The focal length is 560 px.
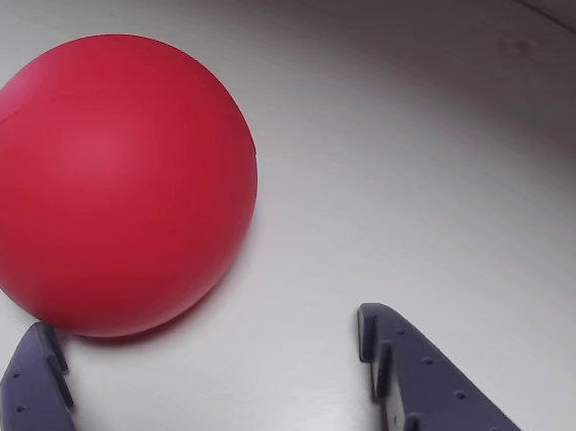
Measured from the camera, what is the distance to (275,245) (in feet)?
0.483

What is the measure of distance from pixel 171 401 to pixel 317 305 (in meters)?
0.044

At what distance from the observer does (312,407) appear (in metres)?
0.123

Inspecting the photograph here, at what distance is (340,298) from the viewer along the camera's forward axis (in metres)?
0.138

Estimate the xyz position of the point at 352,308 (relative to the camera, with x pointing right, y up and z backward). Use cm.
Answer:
(1.6, -2.3, -13.6)

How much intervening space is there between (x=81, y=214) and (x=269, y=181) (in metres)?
0.069

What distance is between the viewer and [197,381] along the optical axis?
0.417 ft

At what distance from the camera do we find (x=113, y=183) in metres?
0.100

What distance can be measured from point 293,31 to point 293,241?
3.62 inches

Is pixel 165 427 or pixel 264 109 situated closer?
pixel 165 427

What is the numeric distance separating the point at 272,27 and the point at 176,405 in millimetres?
141

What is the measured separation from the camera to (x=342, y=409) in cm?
12.2

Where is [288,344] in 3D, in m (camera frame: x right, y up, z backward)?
(0.000, -0.031, -0.132)

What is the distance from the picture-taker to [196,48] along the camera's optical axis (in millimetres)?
196

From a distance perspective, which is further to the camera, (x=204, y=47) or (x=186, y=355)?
(x=204, y=47)

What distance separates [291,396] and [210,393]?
19 millimetres

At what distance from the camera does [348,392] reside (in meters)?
0.124

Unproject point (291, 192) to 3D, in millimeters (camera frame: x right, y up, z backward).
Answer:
(1, 6, -157)

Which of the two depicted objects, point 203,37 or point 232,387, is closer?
point 232,387

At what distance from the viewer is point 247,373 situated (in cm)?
12.8

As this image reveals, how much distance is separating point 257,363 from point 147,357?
2.8 centimetres
